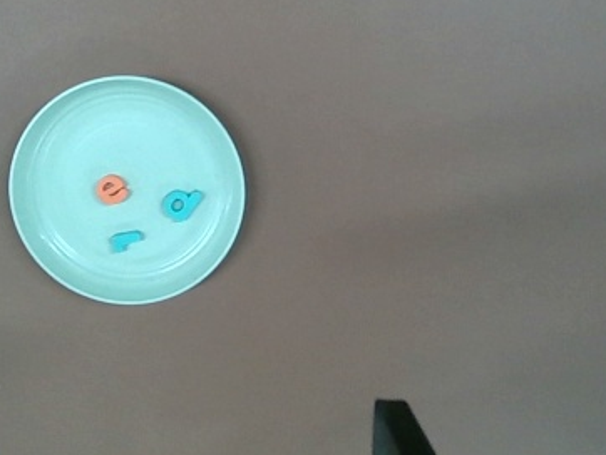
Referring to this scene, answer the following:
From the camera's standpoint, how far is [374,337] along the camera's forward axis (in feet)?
2.062

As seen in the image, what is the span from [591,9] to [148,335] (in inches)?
19.20

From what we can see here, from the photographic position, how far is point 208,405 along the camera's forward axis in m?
0.625

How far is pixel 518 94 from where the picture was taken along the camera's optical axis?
0.584 m

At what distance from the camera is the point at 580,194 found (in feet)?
2.026

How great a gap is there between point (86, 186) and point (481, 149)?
35.1cm

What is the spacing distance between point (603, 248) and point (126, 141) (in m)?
0.449

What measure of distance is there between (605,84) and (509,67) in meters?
0.089

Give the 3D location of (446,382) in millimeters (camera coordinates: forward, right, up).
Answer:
(652, 135, -147)

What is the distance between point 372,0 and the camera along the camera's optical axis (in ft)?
1.786

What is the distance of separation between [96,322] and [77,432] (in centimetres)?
11.6

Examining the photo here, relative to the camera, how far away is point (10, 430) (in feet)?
1.987

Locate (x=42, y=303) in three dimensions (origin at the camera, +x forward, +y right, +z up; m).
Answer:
(0.575, -0.238, -0.070)

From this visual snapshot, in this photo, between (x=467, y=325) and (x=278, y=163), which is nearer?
(x=278, y=163)

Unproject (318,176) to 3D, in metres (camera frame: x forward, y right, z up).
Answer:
(0.579, 0.013, 0.046)

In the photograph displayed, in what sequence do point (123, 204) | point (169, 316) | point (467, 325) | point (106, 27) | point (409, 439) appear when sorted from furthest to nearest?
point (467, 325), point (169, 316), point (123, 204), point (106, 27), point (409, 439)

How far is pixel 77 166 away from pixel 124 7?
14.1 cm

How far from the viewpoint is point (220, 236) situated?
0.566 meters

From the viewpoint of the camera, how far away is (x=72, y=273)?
21.93 inches

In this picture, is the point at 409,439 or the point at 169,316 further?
the point at 169,316

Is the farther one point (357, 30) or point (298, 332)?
point (298, 332)

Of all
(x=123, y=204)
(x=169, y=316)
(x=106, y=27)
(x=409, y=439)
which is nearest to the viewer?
(x=409, y=439)

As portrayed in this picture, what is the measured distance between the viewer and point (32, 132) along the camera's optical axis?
1.681ft
